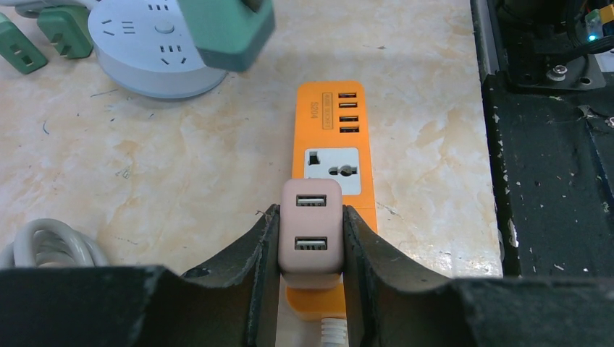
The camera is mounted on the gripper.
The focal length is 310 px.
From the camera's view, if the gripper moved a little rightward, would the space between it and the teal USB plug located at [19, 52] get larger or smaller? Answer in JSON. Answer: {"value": "larger"}
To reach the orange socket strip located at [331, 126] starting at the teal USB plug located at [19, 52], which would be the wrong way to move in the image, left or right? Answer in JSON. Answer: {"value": "left"}
